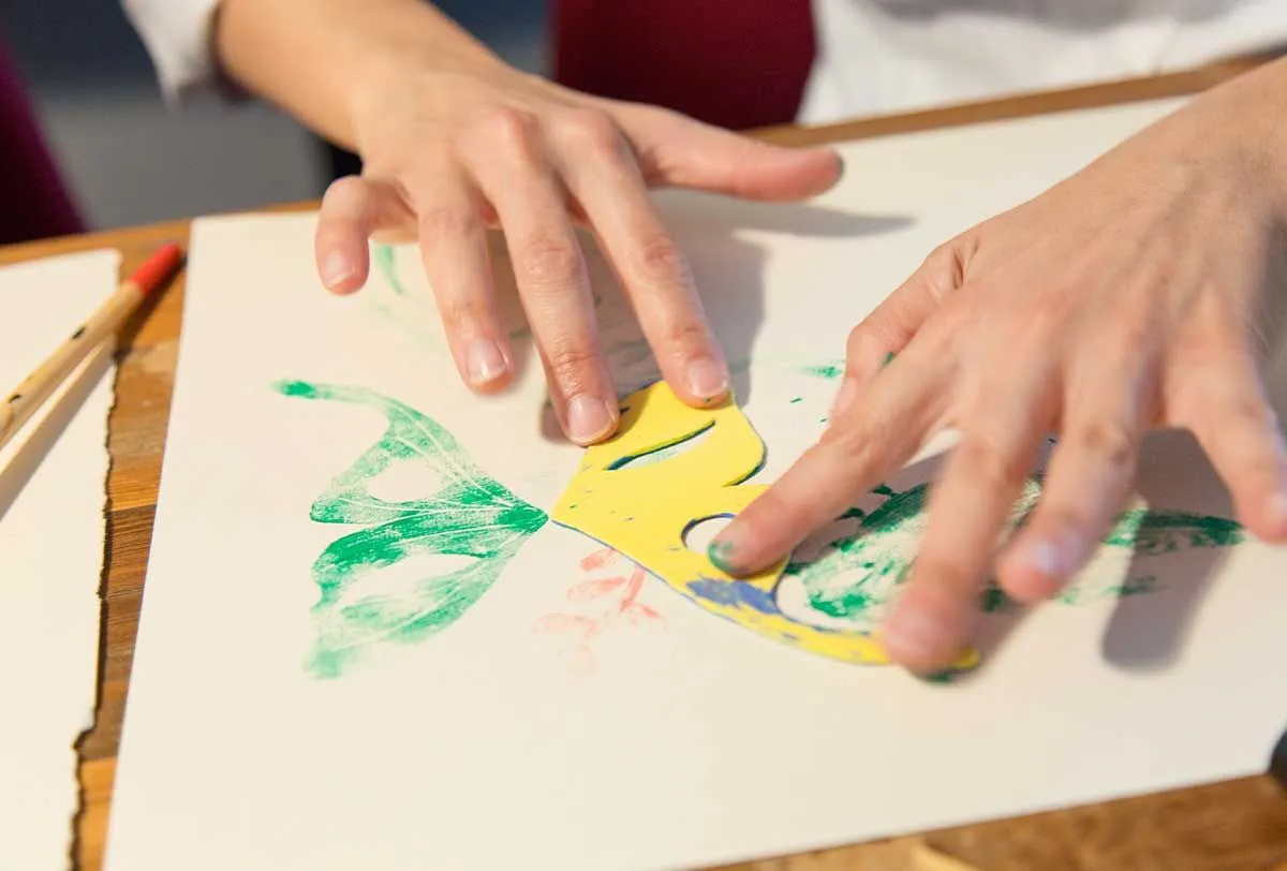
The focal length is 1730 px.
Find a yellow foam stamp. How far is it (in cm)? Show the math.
Location: (682, 497)
Opposite edges: (617, 436), (960, 666)
Apparent size = √((960 - 617)² + (666 - 436)²) = 413 px
Real size ≈ 10.5 cm
Distance = focal length · real size / apparent size = 1730 · 10.5 / 413 = 44.0 cm
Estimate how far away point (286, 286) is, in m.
0.53
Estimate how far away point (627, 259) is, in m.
0.49
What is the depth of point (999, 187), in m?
0.53
